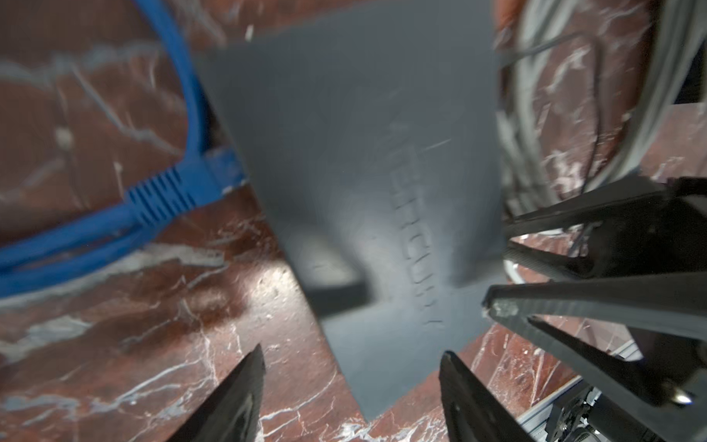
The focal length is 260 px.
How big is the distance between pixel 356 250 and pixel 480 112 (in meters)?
0.072

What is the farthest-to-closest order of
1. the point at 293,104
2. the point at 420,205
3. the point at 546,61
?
the point at 546,61 → the point at 420,205 → the point at 293,104

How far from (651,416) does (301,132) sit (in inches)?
6.53

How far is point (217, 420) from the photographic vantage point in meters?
0.066

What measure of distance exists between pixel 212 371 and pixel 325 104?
112 mm

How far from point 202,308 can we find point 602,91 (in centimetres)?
29.1

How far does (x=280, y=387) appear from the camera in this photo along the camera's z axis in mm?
132

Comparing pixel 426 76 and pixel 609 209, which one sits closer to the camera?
pixel 426 76

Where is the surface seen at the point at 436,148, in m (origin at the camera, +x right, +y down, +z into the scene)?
(0.032, -0.026, 0.100)

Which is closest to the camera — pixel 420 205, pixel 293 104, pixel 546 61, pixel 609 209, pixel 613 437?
pixel 293 104

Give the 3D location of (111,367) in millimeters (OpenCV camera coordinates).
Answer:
(-87, 50, 93)

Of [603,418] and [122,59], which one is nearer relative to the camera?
[122,59]

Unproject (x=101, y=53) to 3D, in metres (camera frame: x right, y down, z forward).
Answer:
(-0.070, -0.043, 0.071)

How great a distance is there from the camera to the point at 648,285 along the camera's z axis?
0.305 feet

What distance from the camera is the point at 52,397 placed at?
87 millimetres

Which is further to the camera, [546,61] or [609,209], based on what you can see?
[546,61]

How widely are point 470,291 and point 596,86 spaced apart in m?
0.178

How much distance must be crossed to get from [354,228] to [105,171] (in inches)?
3.10

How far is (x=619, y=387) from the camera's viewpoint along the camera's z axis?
108 millimetres

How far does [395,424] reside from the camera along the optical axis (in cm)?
18.9

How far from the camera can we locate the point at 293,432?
144 millimetres

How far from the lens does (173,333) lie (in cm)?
10.0

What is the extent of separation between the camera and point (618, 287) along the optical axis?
0.097 metres
